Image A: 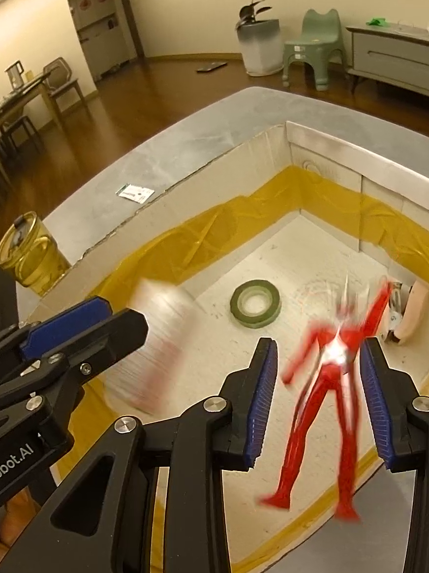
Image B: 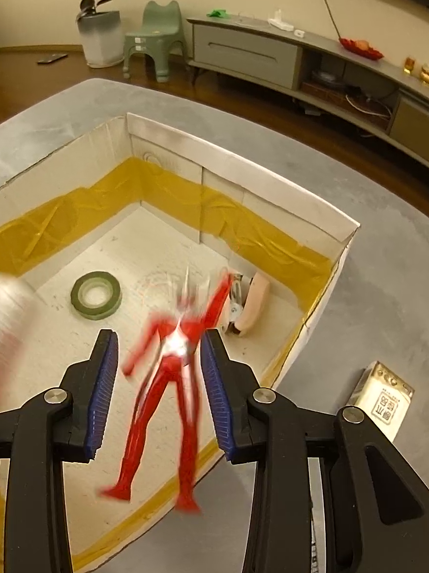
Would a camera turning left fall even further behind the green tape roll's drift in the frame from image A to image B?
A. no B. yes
A
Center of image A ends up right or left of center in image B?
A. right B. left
B
